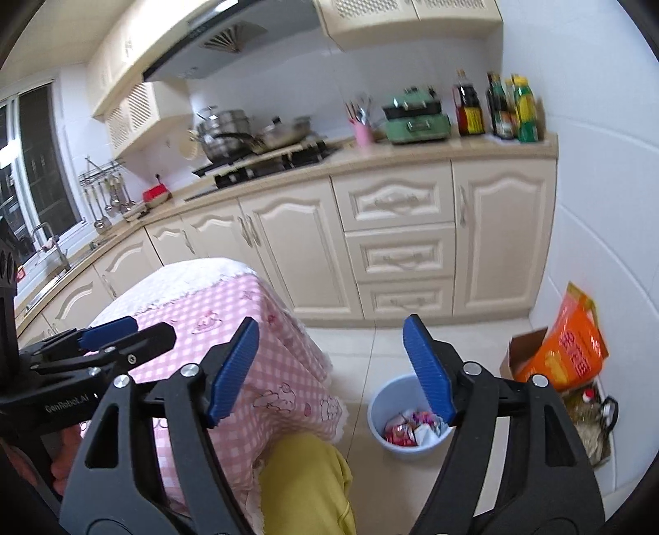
1. Could you work out the distance between the pink checked cloth located at <214, 301> and the cardboard box located at <527, 346>, in inches? A rough figure will do.
40
2. Could you work out the distance between the light blue bin located at <381, 405> and the surface at <464, 141>, in inches? A rough figure will do.
36
3. Could you work out the distance between the surface at <183, 323> and the surface at <477, 213>, in inches? A rough figure will do.
35
4. Could you work out the distance between the surface at <441, 245> and the surface at <150, 330>, in inches? A rough figure will do.
35
5. Could you work out the distance between the surface at <328, 122> and the surface at <337, 394>, in inches? A rough figure will do.
52
